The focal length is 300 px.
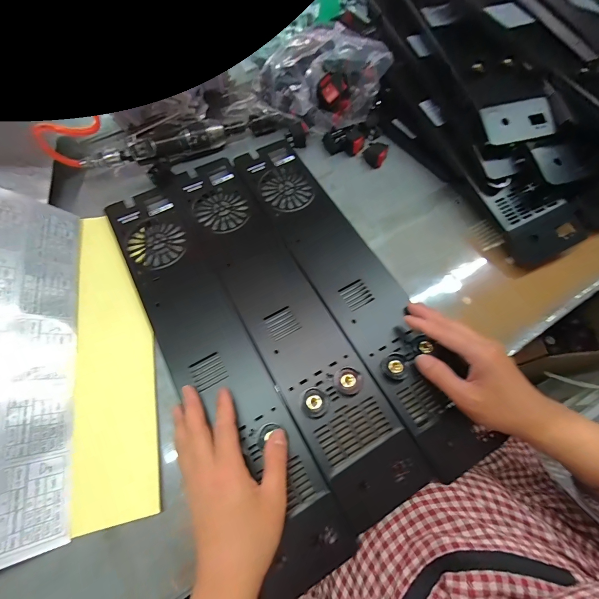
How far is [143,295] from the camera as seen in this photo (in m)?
0.364

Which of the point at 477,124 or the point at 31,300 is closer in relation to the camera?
the point at 31,300

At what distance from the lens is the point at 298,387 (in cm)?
32.4

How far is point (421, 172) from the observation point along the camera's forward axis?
1.555 ft

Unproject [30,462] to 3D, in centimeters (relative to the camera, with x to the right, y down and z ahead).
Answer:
(-25.8, 15.6, 28.3)

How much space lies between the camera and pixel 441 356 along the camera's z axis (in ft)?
1.104

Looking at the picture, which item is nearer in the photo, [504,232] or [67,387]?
[67,387]

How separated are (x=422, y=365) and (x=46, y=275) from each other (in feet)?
1.468

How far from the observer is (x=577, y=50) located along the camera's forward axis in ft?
1.315

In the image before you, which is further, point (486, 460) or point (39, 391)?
point (486, 460)

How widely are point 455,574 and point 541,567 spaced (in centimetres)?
7.3

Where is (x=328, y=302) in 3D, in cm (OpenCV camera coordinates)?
(3.6, 0.3, 36.7)

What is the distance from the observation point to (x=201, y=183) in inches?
17.34

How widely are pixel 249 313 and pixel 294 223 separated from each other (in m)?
0.148

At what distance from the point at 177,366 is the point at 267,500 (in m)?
0.167

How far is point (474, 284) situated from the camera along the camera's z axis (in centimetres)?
39.9

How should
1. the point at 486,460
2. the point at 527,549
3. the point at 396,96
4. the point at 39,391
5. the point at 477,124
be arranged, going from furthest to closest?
1. the point at 396,96
2. the point at 477,124
3. the point at 486,460
4. the point at 39,391
5. the point at 527,549

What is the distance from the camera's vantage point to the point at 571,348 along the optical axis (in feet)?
3.026

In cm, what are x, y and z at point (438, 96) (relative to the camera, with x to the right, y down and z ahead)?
(21.0, -30.8, 44.8)

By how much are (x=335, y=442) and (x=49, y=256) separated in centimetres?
40.1

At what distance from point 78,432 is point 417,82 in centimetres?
66.8

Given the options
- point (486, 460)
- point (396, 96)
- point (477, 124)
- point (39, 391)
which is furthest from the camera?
point (396, 96)

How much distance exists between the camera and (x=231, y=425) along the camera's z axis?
0.284 m
